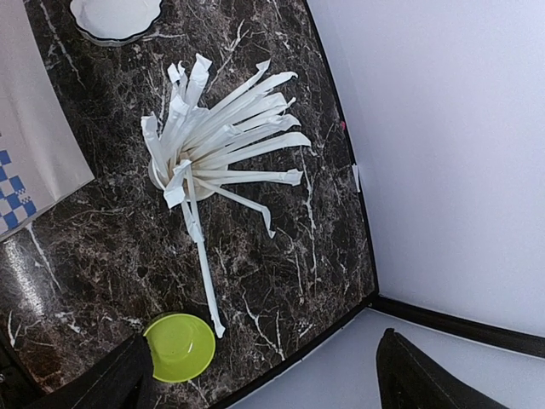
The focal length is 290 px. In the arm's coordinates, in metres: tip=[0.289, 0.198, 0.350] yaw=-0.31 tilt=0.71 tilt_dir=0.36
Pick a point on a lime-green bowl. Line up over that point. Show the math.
Lime-green bowl: pixel (180, 338)
Spot straight below the gripper: (131, 236)
Gap right in the picture ≈ 0.057 m
Gap up in the picture ≈ -0.159 m
Picture right, in the arm's axes = (cos(yaw), sin(yaw)) = (cos(-0.31), sin(-0.31)) = (0.952, -0.305)
Picture up, in the arm's axes = (-sin(yaw), cos(yaw)) = (0.305, 0.952)
Move = gap right × picture right + gap up × picture up = 0.057 × (0.952, -0.305) + (-0.159) × (0.305, 0.952) = (0.006, -0.169) m
Target = tip + move = (0.289, 0.198) + (0.006, -0.169) = (0.295, 0.029) m
Distance to move = √(0.006² + (-0.169)²) = 0.169 m
Already lined up (within 0.02 m)? 0.169 ≥ 0.02, so no
